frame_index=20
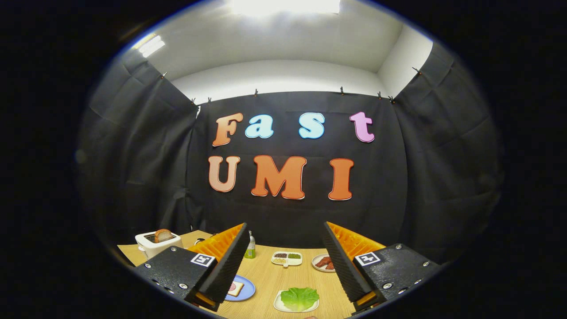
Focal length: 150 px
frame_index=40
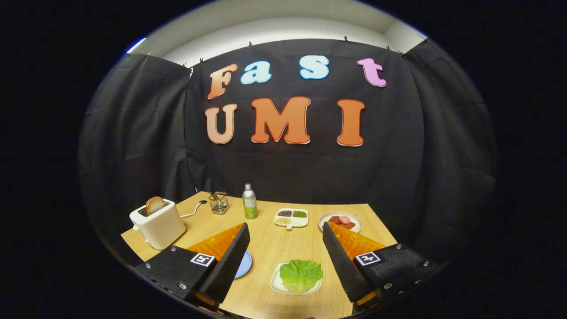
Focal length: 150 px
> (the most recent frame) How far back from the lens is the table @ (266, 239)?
19.5 inches or so.
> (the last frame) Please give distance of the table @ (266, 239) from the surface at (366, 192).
Straight line: 25.7 inches.
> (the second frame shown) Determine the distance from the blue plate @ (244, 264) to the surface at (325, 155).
Roughly 28.4 inches.
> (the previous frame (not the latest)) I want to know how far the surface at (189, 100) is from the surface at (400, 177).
Looks like 85.1 inches.
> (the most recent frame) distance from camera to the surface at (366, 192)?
That's 31.0 inches.
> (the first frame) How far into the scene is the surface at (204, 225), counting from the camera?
That's 41.7 inches.
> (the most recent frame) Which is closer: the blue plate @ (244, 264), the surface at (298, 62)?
The blue plate @ (244, 264), I think.
